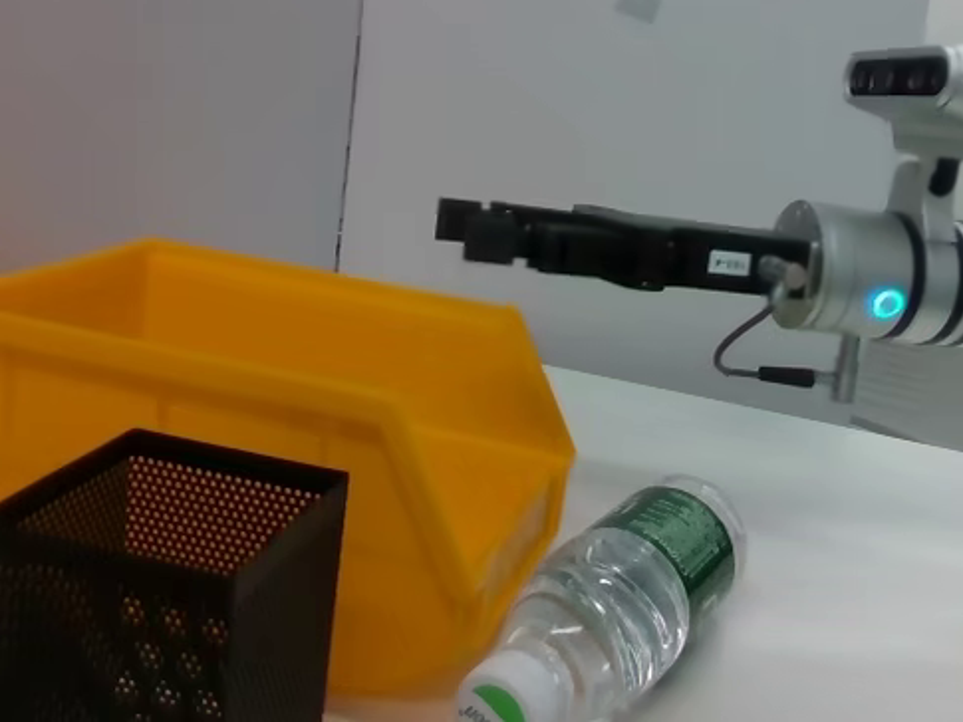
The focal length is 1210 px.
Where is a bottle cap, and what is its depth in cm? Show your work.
Position in the image: (511, 687)
Endpoints: (461, 685), (570, 685)
Apparent size = 570 - 461 = 109 px
True size ≈ 3.6 cm
Distance = focal length × true size / apparent size = 1210 × 3.6 / 109 = 40.0 cm
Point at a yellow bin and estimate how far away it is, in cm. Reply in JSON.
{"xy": [300, 393], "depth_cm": 41.3}
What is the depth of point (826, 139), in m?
0.87
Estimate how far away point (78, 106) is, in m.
0.59
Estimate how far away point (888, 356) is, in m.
1.79
